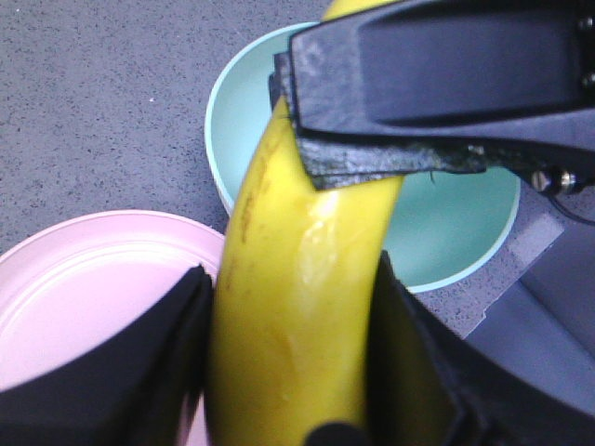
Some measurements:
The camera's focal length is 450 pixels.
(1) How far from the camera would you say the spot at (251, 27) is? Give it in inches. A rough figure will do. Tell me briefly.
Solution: Looks like 17 inches.
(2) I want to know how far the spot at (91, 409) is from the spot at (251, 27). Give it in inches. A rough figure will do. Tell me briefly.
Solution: They're about 17 inches apart.
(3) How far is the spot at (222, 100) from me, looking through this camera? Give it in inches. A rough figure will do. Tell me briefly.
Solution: Somewhere near 11 inches.
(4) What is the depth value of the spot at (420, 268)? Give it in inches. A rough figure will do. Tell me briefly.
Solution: Roughly 11 inches.
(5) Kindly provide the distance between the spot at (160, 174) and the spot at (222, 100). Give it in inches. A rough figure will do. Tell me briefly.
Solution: I'd say 4 inches.
